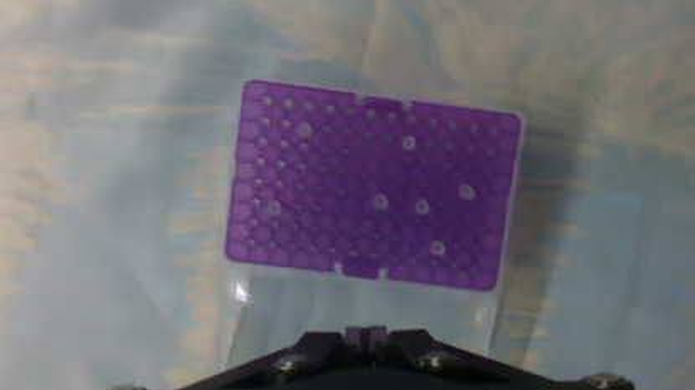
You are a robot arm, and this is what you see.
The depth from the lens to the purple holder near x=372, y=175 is 0.325m.
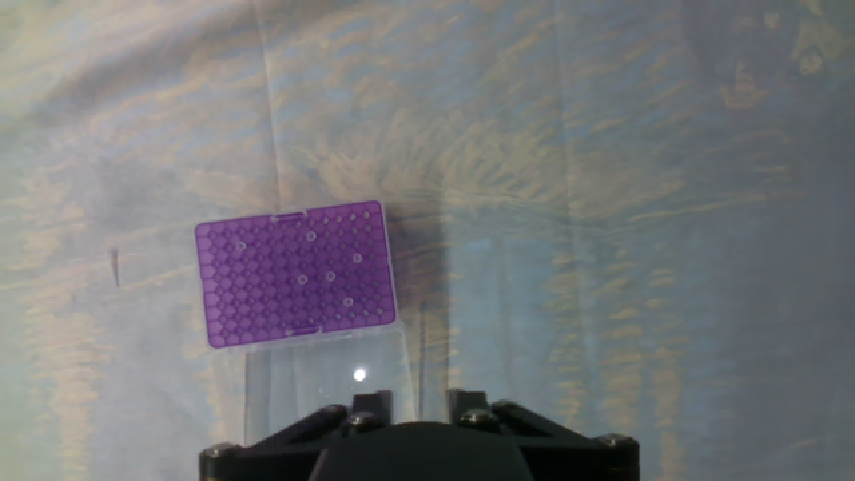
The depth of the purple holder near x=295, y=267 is 0.383m.
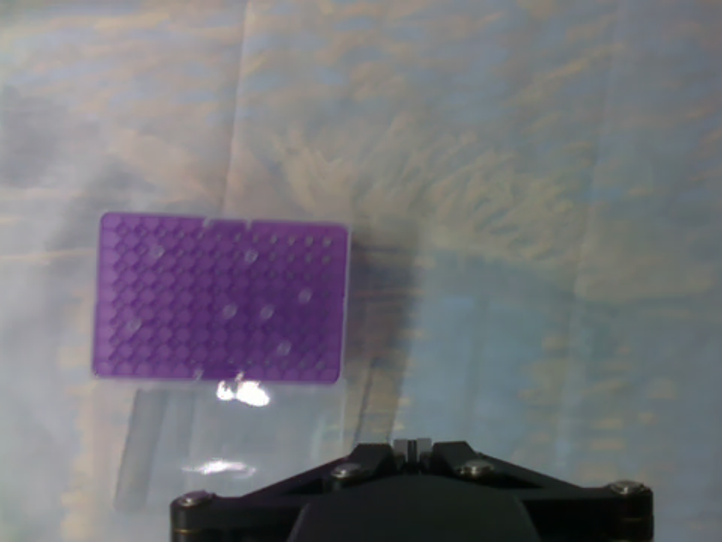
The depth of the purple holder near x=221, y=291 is 0.337m.
